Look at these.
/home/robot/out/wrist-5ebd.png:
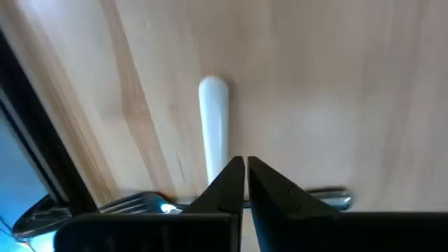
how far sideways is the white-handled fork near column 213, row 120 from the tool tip left: 0.7 inches
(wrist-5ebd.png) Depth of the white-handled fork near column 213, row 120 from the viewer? 5.6 inches
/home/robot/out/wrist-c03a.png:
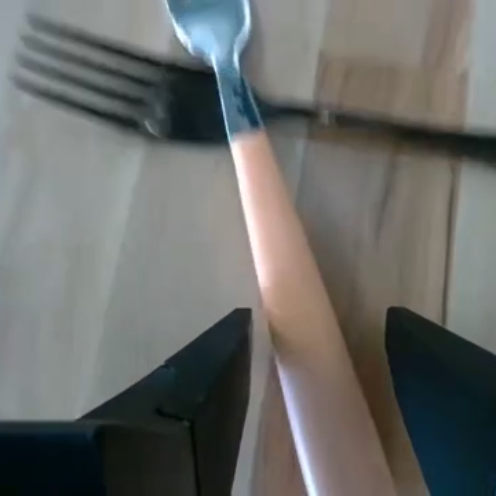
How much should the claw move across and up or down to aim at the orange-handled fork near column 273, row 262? left: 0.5 inches / up: 0.7 inches
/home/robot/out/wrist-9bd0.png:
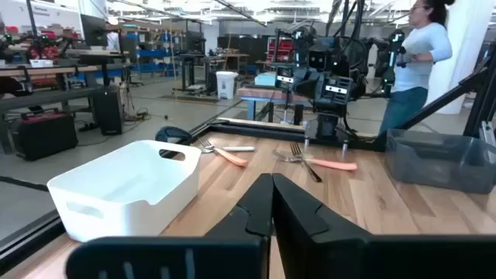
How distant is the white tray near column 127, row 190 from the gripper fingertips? 16.4 inches
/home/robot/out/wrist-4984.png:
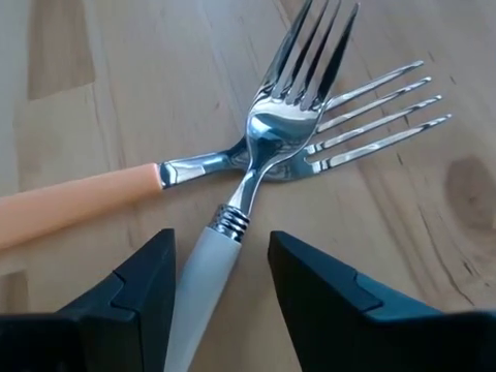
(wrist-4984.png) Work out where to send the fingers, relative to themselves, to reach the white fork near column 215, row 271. left: 0.2 inches / down: 0.1 inches / back: 0.5 inches
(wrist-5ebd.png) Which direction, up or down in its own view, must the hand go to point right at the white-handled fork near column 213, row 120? up
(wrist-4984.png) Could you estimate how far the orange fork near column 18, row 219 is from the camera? 4.3 inches
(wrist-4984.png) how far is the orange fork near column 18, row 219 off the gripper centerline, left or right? left: 2.8 inches
